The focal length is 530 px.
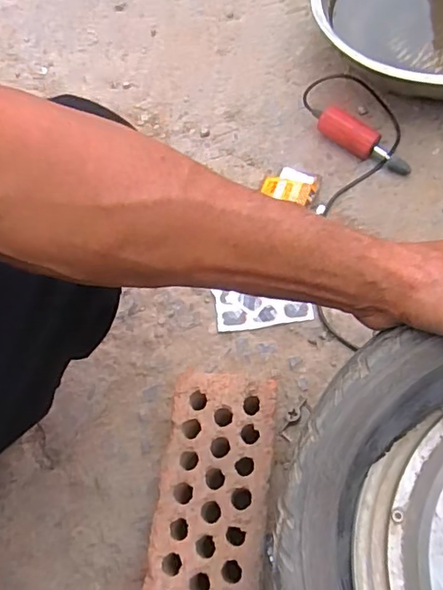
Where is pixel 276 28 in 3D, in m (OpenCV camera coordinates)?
(0.099, -0.470, 0.930)

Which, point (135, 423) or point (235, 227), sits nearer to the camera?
point (235, 227)

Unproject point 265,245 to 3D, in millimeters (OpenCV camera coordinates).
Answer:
(26, -28, 299)

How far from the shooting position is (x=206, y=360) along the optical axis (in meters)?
0.678

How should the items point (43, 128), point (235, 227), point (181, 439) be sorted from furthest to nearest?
point (181, 439)
point (235, 227)
point (43, 128)

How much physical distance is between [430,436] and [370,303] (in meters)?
0.096

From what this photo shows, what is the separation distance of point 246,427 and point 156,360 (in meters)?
0.185

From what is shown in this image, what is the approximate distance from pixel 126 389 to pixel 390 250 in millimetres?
448

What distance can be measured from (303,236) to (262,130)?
57.8cm

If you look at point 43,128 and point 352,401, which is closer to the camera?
point 43,128

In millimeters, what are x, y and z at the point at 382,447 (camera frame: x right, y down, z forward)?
(100, 95, 321)

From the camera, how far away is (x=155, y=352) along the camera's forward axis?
0.688 meters

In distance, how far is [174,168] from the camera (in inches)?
11.34

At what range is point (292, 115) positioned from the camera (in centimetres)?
83.0

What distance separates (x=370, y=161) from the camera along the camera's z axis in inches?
30.62

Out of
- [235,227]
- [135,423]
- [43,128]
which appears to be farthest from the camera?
[135,423]

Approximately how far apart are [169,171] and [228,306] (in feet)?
1.382

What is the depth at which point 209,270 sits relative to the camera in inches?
12.06

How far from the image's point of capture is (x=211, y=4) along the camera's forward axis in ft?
3.156

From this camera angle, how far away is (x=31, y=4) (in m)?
1.016

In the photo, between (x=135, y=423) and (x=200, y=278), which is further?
(x=135, y=423)

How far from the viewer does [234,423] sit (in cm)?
54.9

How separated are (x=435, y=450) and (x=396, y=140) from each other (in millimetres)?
590
